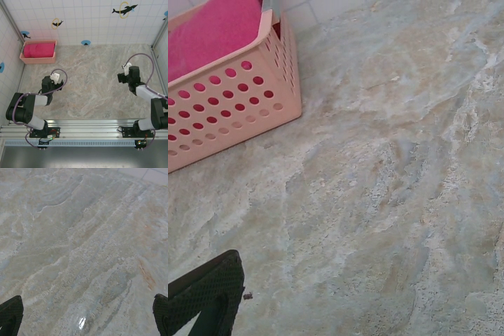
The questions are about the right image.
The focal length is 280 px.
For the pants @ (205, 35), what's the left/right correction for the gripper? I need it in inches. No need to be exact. 7 inches to the left.
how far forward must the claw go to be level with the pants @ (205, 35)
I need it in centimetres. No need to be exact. 24 centimetres.
